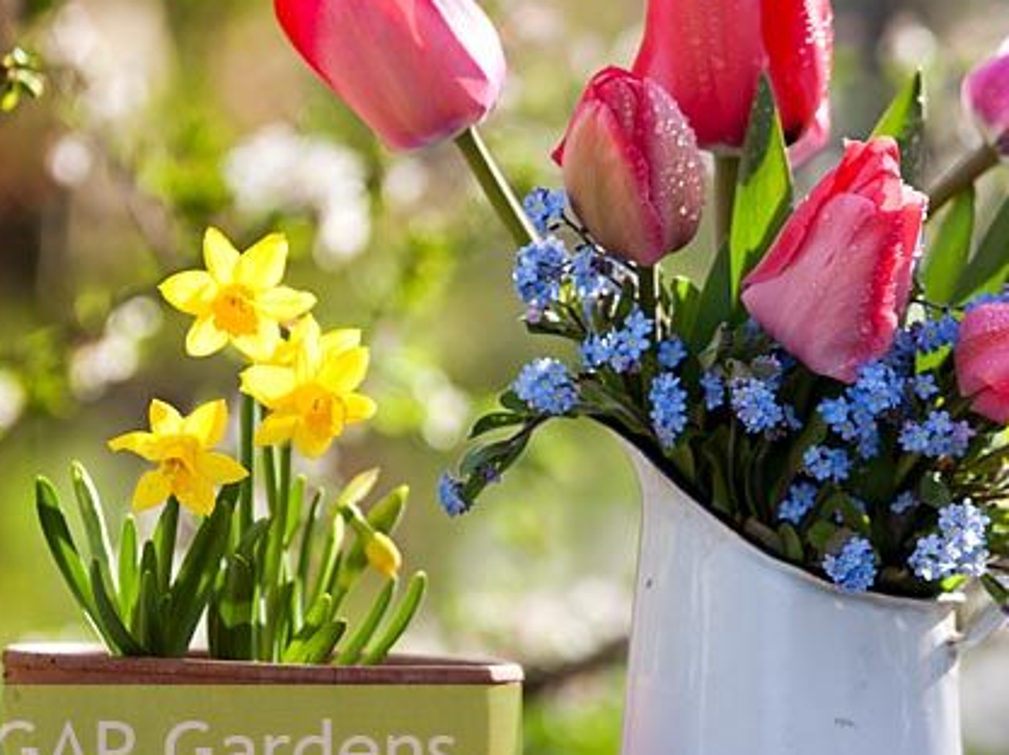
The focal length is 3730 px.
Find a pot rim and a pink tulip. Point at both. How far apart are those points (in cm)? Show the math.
Pot rim: at (255, 669), depth ≈ 84.6 cm
Pink tulip: at (739, 3), depth ≈ 87.5 cm
Gap across the image ≈ 18.9 cm
Depth gap = 87.5 - 84.6 = 2.9 cm
Total distance = √(gap across the image² + depth gap²) = √(18.9² + 2.9²) = 19.1 cm
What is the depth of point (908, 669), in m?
0.865
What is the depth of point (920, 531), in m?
0.857
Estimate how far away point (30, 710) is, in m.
0.864
